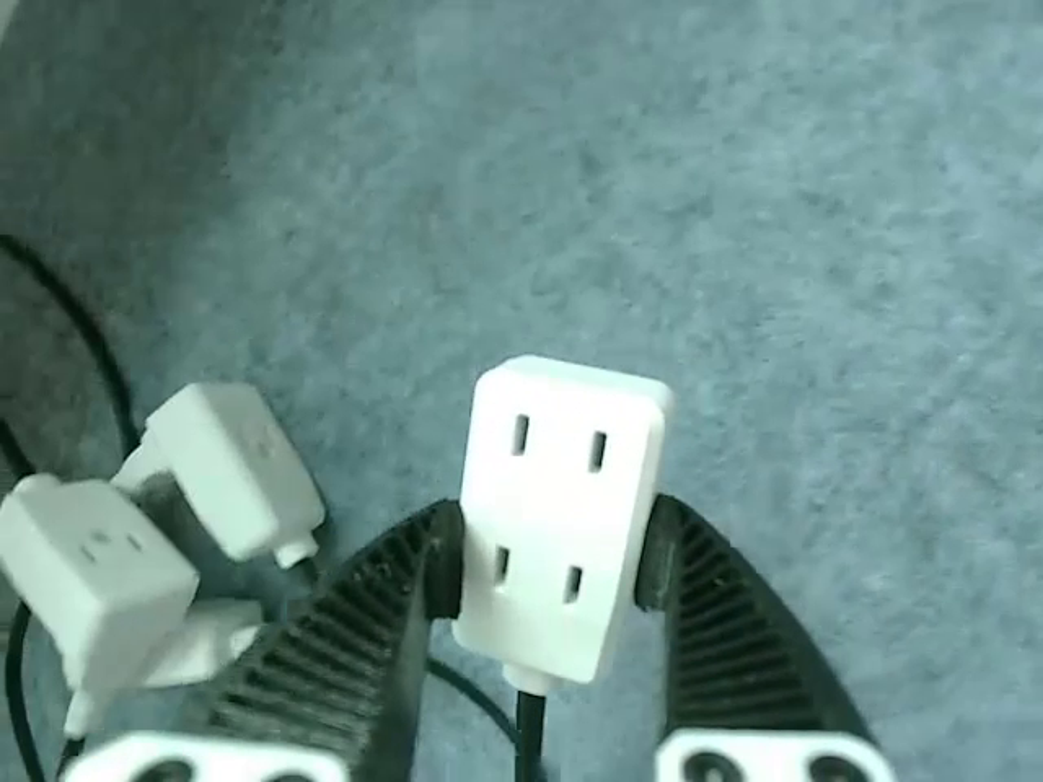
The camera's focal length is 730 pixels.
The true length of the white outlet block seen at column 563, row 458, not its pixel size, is 5.0 cm.
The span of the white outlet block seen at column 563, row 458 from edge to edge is 3.0 cm.
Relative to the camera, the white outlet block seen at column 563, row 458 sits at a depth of 11.8 cm.
